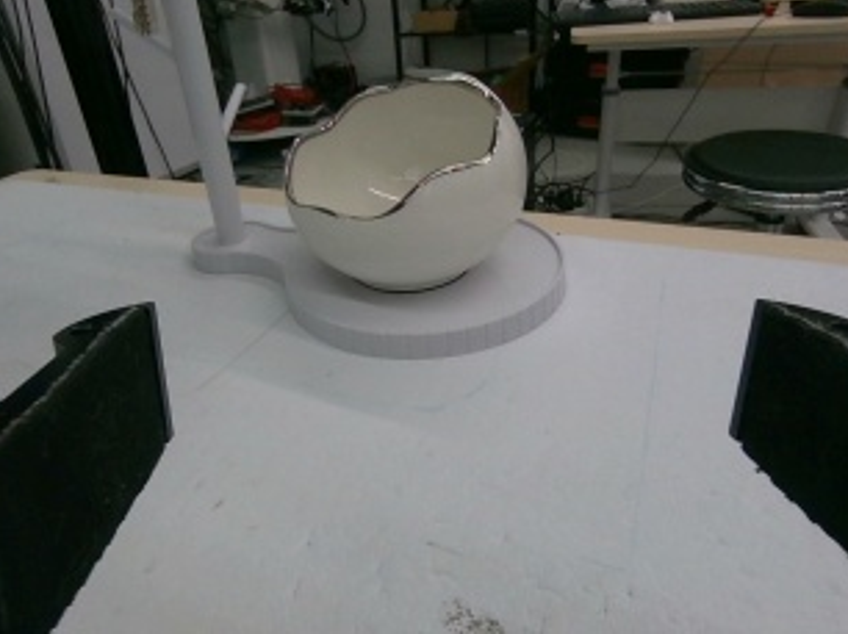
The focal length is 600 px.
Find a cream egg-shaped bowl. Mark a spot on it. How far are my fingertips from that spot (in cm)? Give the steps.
Where the fingertips would meet: pixel (432, 336), depth ≈ 11.2 cm
Cream egg-shaped bowl: pixel (394, 222), depth ≈ 28.6 cm
Ahead = object depth - fingertip depth = 28.6 - 11.2 = 17.4 cm
Right of the fingertips ≈ -0.4 cm
Down from the fingertips ≈ -4.4 cm
Total distance = √(ahead² + right² + down²) = √(17.4² + (-0.4)² + (-4.4)²) = 18.0 cm
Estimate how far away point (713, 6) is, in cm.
129.4
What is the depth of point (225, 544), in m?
0.22
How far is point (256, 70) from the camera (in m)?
2.88
